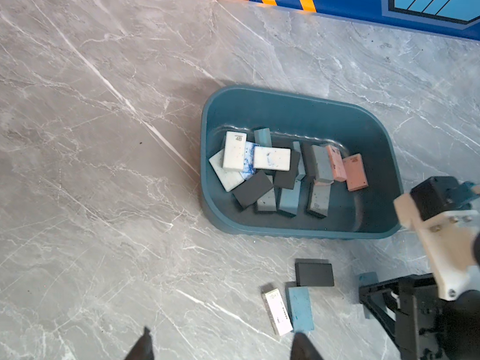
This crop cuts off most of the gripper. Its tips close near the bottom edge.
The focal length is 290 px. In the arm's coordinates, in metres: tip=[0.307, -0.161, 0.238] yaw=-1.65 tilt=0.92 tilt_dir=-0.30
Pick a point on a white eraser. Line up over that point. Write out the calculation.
White eraser: at (277, 311)
Spot straight below the gripper: (165, 332)
Offset right in the image ≈ 0.117 m
Offset up in the image ≈ 0.017 m
Image right, in the arm's axes = (cos(yaw), sin(yaw)) = (cos(-1.65), sin(-1.65)) = (-0.079, -0.997)
Image up, in the arm's axes = (-sin(yaw), cos(yaw)) = (0.997, -0.079)
Move = offset right × image right + offset up × image up = 0.117 × (-0.079, -0.997) + 0.017 × (0.997, -0.079) = (0.008, -0.118) m
Goal = tip + move = (0.307, -0.161) + (0.008, -0.118) = (0.315, -0.279) m
Length of the move = √(0.008² + (-0.118)²) = 0.118 m
Lined up before the move (within 0.02 m)? 0.118 ≥ 0.02, so no
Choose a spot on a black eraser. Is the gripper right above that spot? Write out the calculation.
Black eraser: at (314, 271)
Spot straight below the gripper: (165, 332)
Offset right in the image ≈ 0.168 m
Offset up in the image ≈ 0.058 m
Image right, in the arm's axes = (cos(yaw), sin(yaw)) = (cos(-1.65), sin(-1.65)) = (-0.079, -0.997)
Image up, in the arm's axes = (-sin(yaw), cos(yaw)) = (0.997, -0.079)
Move = offset right × image right + offset up × image up = 0.168 × (-0.079, -0.997) + 0.058 × (0.997, -0.079) = (0.045, -0.172) m
Goal = tip + move = (0.307, -0.161) + (0.045, -0.172) = (0.352, -0.333) m
Length of the move = √(0.045² + (-0.172)²) = 0.178 m
Lined up (within 0.02 m)? 0.178 ≥ 0.02, so no
